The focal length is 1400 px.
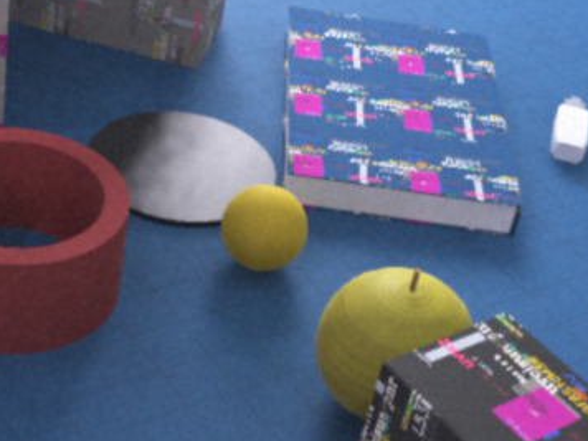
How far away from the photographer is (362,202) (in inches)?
27.40

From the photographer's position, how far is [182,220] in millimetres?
664

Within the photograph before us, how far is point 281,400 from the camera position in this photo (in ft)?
1.910

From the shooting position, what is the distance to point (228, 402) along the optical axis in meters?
0.576

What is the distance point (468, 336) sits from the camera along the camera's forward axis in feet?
1.709

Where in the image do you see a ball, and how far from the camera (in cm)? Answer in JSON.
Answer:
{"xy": [265, 227], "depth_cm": 62.3}

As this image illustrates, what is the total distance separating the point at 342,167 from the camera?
2.280 feet

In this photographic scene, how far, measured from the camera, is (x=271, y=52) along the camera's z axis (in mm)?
815

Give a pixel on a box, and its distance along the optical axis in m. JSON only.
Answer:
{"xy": [555, 426], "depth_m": 0.489}
